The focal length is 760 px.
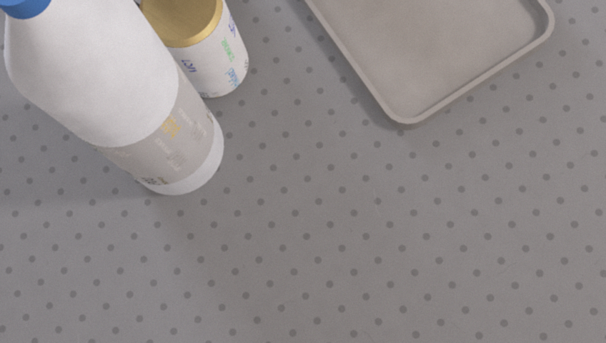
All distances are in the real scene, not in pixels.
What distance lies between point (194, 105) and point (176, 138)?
31 mm

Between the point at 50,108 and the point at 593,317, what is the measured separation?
0.443 meters

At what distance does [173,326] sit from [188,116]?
0.193 metres

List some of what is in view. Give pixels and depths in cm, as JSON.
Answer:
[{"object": "can", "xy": [201, 42], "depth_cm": 57.9}]

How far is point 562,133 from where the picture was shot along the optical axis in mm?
649

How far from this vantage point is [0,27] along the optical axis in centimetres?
73.2

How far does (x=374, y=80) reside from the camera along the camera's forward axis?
2.217 feet

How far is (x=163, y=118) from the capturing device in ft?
1.705

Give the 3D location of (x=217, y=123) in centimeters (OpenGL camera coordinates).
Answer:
(-7.6, 4.2, -67.1)

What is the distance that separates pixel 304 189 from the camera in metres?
0.661

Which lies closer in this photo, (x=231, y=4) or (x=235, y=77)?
(x=235, y=77)

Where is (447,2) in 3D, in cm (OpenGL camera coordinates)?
(13.1, 15.3, -68.7)

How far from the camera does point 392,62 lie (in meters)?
0.678

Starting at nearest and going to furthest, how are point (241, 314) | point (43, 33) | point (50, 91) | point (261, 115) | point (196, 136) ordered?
point (43, 33) → point (50, 91) → point (196, 136) → point (241, 314) → point (261, 115)

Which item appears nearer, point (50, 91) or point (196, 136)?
point (50, 91)

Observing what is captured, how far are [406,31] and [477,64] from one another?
70 mm

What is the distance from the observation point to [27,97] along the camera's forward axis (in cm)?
45.2

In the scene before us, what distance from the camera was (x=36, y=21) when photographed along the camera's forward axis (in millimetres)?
398
